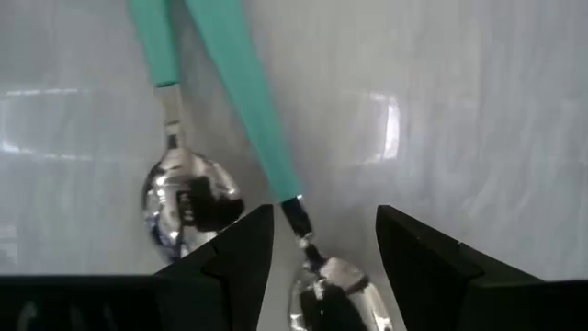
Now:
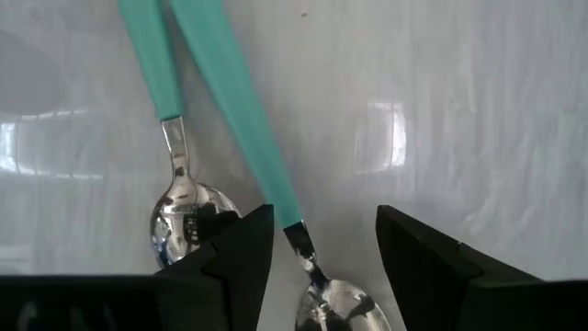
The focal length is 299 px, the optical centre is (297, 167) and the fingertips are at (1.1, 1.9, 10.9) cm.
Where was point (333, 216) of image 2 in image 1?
[331, 199]
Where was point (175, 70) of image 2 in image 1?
[173, 37]
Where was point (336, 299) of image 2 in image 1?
[334, 273]
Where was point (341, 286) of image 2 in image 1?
[338, 263]
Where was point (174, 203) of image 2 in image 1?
[167, 174]
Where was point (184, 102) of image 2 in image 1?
[181, 71]
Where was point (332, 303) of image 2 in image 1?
[329, 278]
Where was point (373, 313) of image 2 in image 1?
[369, 290]
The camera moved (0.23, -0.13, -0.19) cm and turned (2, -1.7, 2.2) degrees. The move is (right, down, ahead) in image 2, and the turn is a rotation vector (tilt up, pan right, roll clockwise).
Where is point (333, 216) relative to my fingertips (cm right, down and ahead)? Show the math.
In image 1: (331, 199)
Lens distortion: small
Without the rotation = (331, 199) rotated by (-2, 1.7, -2.2) degrees = (342, 208)
Shift in x = 342 - 333 = 9 px, too small to triangulate
Estimated depth ~ 13.0 cm
Right of the camera = (x - centre x) * depth / focal length = (333 - 297) * 13.0 / 299 = 1.6 cm
Down from the camera = (y - centre y) * depth / focal length = (216 - 167) * 13.0 / 299 = 2.1 cm
Offset = (right, down, depth) - fingertips = (1.6, 2.1, 13.0) - (1.1, 1.9, 10.9) = (0.5, 0.2, 2.1) cm
If I closed now, would that point be between the fingertips? no
